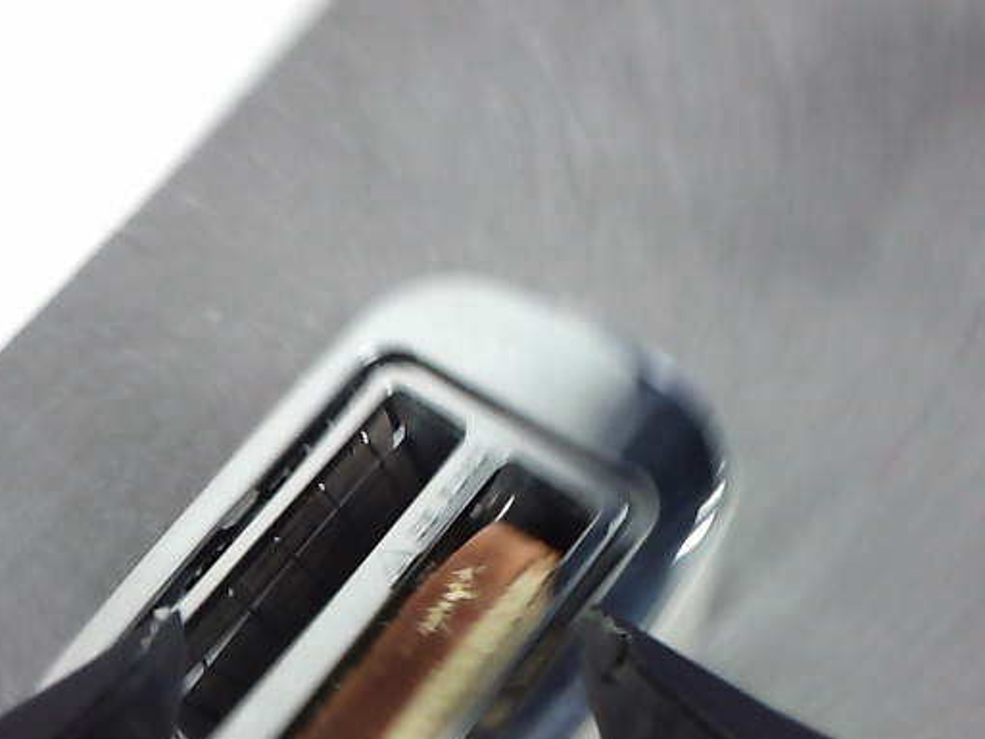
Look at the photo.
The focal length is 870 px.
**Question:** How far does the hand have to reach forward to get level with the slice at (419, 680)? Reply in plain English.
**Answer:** Ignoring sideways offset, the slice at (419, 680) is ahead of the fingertips along the approach axis by 86 millimeters.

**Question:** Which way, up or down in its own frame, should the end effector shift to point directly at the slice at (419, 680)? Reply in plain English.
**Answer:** For pointing at the slice at (419, 680), the required vertical shift in the gripper frame is down.

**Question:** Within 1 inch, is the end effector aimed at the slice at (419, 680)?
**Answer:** No

